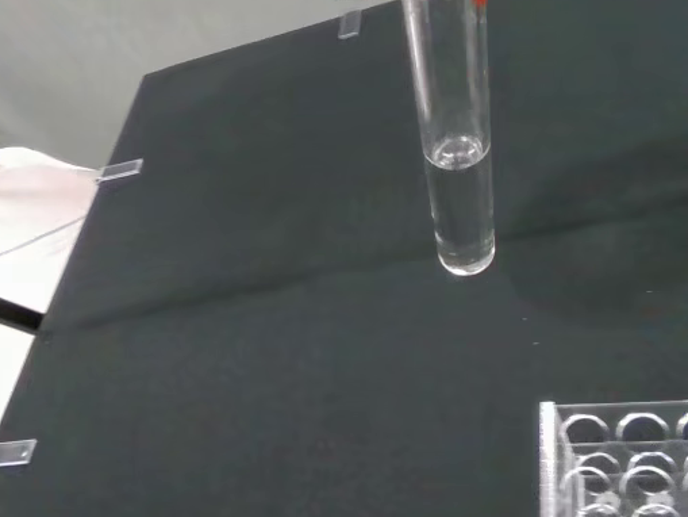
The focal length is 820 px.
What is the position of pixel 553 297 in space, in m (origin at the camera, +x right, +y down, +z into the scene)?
(0.127, 0.023, 0.502)

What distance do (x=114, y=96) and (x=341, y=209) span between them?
1.135m

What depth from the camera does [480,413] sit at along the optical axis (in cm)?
46.9

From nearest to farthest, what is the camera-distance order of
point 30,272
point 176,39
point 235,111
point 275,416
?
1. point 275,416
2. point 235,111
3. point 176,39
4. point 30,272

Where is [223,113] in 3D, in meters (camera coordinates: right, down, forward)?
(-0.113, -0.137, 0.773)

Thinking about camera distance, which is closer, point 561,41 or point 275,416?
point 275,416

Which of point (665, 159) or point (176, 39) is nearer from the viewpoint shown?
point (665, 159)

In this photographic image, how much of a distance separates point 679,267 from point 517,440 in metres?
0.141

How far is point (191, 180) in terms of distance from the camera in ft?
2.364

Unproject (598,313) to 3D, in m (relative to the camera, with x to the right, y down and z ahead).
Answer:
(0.148, 0.032, 0.484)

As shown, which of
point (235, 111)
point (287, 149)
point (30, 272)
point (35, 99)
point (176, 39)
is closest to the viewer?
point (287, 149)

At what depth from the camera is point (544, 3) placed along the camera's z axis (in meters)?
0.700

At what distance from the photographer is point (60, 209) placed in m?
2.457

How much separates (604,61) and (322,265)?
0.264 metres

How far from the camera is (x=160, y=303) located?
630 millimetres

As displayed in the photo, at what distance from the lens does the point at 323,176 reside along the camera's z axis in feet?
2.154

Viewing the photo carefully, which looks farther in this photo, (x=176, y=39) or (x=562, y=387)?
(x=176, y=39)

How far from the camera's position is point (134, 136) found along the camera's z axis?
805 mm

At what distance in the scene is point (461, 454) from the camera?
0.457 meters

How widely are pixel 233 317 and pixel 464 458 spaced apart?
0.689ft

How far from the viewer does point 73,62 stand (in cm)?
156.6

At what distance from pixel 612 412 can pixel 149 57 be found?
1.290m

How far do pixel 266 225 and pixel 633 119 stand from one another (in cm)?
27.9
